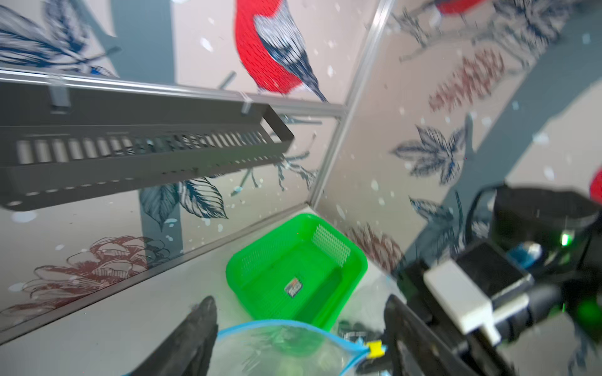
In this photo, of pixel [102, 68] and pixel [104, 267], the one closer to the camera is pixel [102, 68].
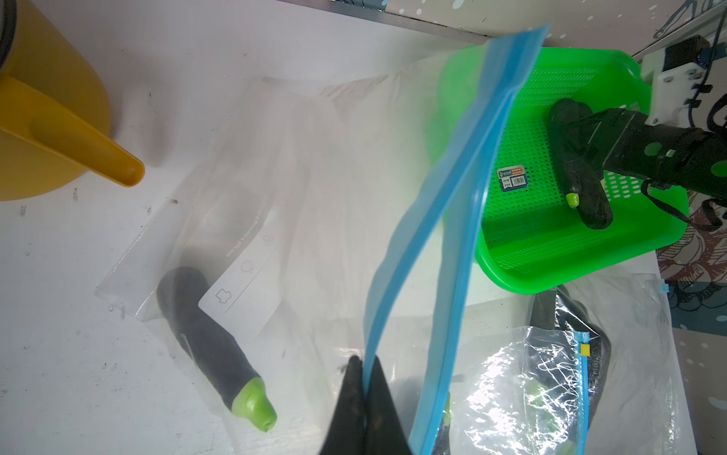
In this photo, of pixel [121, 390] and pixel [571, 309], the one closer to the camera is pixel [121, 390].
